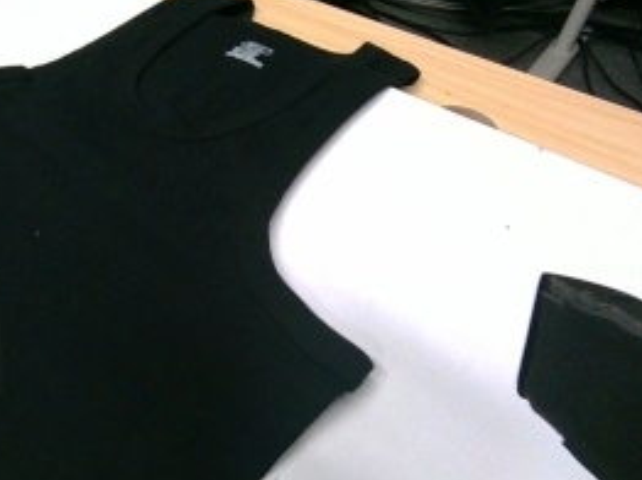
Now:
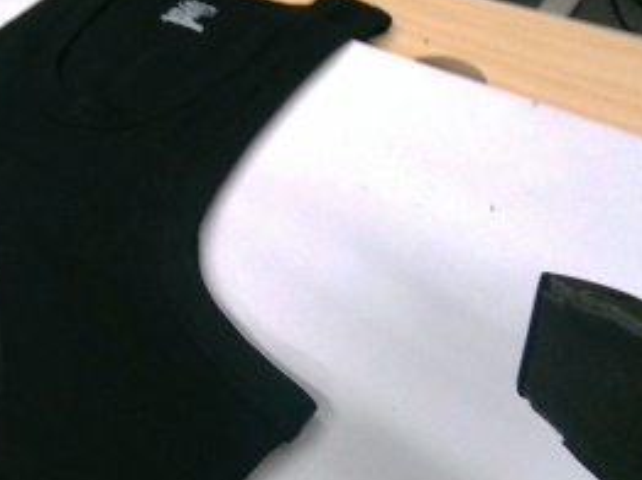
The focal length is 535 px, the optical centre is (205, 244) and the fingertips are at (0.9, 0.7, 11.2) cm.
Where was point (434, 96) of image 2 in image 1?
[459, 136]
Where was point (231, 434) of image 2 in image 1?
[303, 383]
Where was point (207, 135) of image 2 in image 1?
[271, 152]
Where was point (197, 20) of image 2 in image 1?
[257, 58]
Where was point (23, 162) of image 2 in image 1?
[110, 162]
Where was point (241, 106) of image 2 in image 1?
[299, 131]
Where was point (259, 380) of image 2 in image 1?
[324, 342]
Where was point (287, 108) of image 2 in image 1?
[338, 135]
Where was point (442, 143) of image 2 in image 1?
[466, 173]
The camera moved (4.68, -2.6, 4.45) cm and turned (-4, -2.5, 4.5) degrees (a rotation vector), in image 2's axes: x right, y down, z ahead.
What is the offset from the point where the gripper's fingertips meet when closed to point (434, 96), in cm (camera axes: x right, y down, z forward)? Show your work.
Same point in image 1: (459, 136)
Lens distortion: small
With the camera's turn undone = (459, 136) rotated by (4, 2.5, -4.5) degrees = (482, 72)
Parallax in x = 482 - 434 = 48 px
Pixels from centre = 482 - 205 = 277 px
Depth = (focal length × move right - pixels from centre × move ahead) / parallax = (535 × 4.68 - 277 × 4.45) / 48 = (2503.8 - 1232.65) / 48 = 1271.15 / 48 = 26.5 cm
Right of the camera ≈ 11.5 cm
Down from the camera ≈ -7.4 cm
From the fingertips = (right, down, depth) - fingertips = (11.5, -7.4, 26.5) - (0.9, 0.7, 11.2) = (10.6, -8.1, 15.3) cm
Between the fingers? no
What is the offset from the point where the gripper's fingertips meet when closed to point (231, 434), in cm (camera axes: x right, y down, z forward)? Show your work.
Same point in image 1: (303, 383)
Lens distortion: small
With the camera's turn undone = (303, 383) rotated by (4, 2.5, -4.5) degrees = (335, 336)
Parallax in x = 335 - 231 = 104 px
Pixels from centre = 335 - 205 = 130 px
Depth = (focal length × move right - pixels from centre × move ahead) / parallax = (535 × 4.68 - 130 × 4.45) / 104 = (2503.8 - 578.5) / 104 = 1925.3 / 104 = 18.5 cm
Right of the camera = (x - centre x) × depth / focal length = (231 - 205) × 18.5 / 535 = 0.9 cm
Down from the camera = (y - centre y) × depth / focal length = (434 - 244) × 18.5 / 535 = 6.6 cm
From the fingertips = (right, down, depth) - fingertips = (0.9, 6.6, 18.5) - (0.9, 0.7, 11.2) = (0.0, 5.9, 7.3) cm
Between the fingers? no
